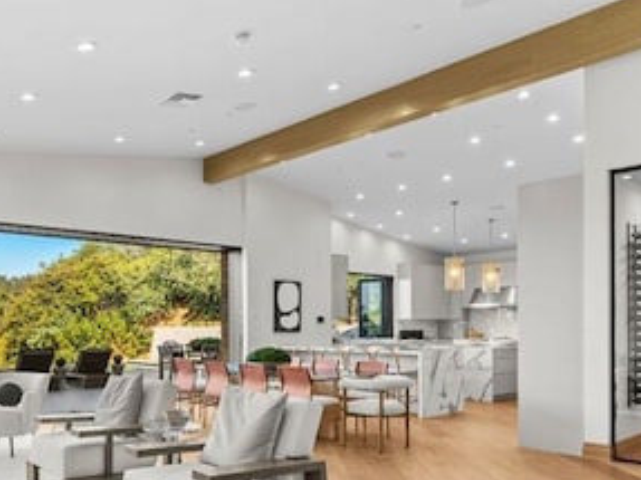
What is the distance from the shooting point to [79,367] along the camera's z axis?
11.0m

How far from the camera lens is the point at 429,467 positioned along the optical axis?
18.2 feet

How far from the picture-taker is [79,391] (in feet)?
34.5

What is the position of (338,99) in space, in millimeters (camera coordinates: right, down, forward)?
(133, -1556, 7673)

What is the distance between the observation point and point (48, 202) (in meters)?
8.10

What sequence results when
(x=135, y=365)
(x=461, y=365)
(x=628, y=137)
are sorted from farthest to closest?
(x=135, y=365) → (x=461, y=365) → (x=628, y=137)

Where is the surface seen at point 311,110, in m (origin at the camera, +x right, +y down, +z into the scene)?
(-0.17, -1.51, 8.03)

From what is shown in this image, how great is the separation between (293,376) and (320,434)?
3.18ft

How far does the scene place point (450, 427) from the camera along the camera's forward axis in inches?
308

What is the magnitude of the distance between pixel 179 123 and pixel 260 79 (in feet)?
5.30

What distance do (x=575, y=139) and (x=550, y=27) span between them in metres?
3.08

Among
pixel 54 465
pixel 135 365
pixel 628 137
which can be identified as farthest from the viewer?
pixel 135 365

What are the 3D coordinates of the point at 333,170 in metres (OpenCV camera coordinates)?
(0.13, -1.01, 10.22)

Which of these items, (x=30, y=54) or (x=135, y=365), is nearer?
(x=30, y=54)

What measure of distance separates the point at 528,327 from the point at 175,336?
30.9ft

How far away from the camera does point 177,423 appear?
174 inches

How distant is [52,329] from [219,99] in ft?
27.1

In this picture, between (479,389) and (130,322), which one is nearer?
(479,389)

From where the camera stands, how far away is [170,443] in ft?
12.8

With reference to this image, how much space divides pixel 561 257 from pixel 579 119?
2374 millimetres

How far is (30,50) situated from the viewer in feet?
16.1

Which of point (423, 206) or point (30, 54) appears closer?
point (30, 54)

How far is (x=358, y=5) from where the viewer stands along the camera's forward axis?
203 inches
